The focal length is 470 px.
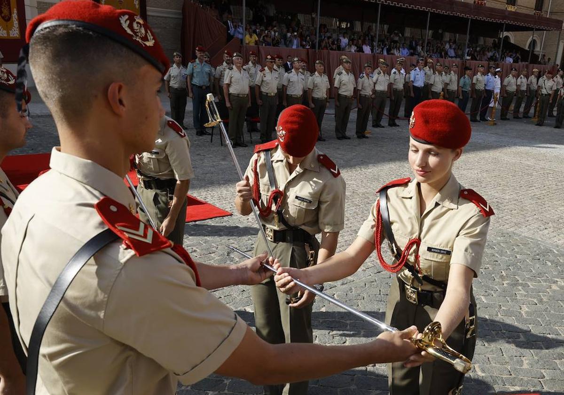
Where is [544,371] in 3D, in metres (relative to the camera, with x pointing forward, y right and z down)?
(3.71, 2.09, 1.39)

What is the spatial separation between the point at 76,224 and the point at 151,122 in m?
0.37

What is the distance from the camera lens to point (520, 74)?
2659cm

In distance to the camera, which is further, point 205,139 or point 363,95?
point 363,95

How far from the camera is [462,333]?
7.91 ft

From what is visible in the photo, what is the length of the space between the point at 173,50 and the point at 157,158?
18777mm

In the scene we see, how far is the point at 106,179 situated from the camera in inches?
51.0

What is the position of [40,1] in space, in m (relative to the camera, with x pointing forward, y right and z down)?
(18.30, -9.49, -7.71)

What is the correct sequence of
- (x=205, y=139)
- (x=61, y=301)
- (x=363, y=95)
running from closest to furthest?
(x=61, y=301), (x=205, y=139), (x=363, y=95)

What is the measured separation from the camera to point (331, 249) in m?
3.08

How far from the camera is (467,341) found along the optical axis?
8.04ft

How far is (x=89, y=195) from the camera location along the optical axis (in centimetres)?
124

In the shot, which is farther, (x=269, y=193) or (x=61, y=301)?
(x=269, y=193)

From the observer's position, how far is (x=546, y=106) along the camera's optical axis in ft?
65.9

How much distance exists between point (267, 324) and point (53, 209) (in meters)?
2.25

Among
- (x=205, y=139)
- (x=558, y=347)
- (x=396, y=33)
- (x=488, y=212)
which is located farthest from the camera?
(x=396, y=33)

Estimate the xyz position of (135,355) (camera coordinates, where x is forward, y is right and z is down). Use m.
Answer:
(1.21, -0.38, 0.41)

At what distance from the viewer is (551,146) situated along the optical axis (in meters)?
15.4

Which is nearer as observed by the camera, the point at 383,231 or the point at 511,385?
the point at 383,231

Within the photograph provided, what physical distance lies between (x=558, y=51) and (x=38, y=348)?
47903mm

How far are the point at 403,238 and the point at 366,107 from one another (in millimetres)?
12987

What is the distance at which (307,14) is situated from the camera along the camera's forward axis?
86.1 feet

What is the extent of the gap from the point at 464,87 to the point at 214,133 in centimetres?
1238
